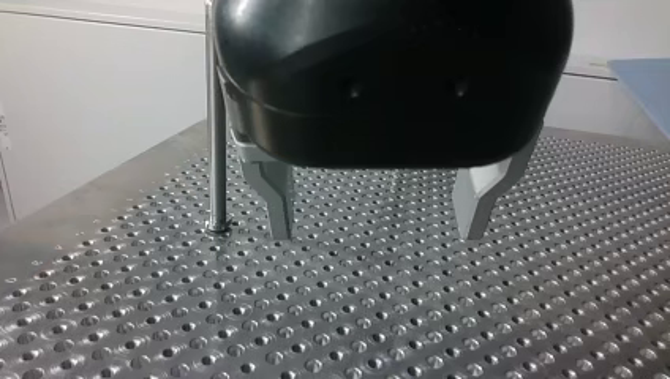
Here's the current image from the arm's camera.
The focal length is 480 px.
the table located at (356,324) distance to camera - 27.1 cm
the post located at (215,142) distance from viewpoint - 32.7 cm
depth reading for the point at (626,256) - 37.8 cm
